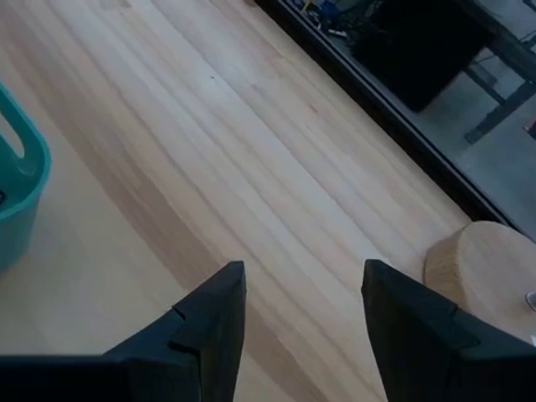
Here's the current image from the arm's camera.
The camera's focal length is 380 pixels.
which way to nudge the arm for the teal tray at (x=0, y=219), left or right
Left.
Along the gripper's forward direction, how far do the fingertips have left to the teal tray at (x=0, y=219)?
Roughly 2.4 centimeters.
